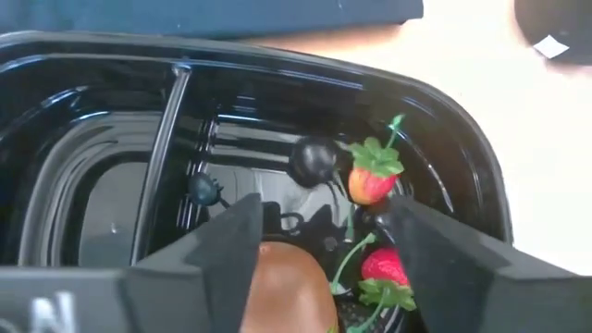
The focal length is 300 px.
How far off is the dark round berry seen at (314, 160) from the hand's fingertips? about 1.4 in
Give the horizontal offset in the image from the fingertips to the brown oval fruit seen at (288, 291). 0.5 in to the left
